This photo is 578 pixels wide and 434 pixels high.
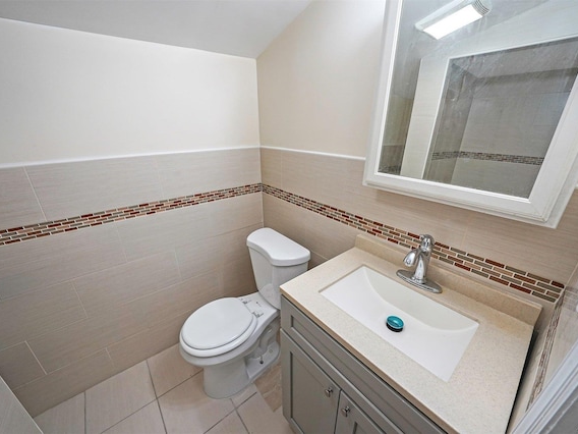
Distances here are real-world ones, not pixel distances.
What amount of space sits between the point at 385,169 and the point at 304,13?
851mm

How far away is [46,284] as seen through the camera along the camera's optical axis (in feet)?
3.73

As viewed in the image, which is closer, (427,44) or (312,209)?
(427,44)

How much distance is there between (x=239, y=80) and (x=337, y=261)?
119cm

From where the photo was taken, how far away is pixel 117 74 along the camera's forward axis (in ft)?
3.57

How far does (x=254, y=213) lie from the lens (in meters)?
1.75

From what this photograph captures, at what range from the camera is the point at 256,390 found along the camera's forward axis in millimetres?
1427

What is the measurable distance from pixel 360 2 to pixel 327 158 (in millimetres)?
616

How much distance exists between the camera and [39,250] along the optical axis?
109 cm

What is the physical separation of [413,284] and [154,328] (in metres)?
1.57

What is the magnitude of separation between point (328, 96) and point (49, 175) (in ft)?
4.23

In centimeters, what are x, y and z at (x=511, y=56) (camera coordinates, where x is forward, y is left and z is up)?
(69, -65, 47)

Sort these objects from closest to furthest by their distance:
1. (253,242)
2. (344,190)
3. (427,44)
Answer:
1. (427,44)
2. (344,190)
3. (253,242)

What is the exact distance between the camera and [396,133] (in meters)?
0.93

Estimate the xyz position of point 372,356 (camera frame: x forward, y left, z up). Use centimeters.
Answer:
(67, -24, -39)

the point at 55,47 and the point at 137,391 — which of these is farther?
the point at 137,391

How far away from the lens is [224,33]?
1.17 m

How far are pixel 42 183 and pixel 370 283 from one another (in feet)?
4.86

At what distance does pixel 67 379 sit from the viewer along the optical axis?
1.33 metres

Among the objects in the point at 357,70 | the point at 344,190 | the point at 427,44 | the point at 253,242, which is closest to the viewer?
the point at 427,44

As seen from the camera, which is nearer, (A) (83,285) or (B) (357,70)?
(B) (357,70)

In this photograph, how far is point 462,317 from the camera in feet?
2.68

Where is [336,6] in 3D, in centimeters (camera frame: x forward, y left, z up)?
(101, -20, 89)
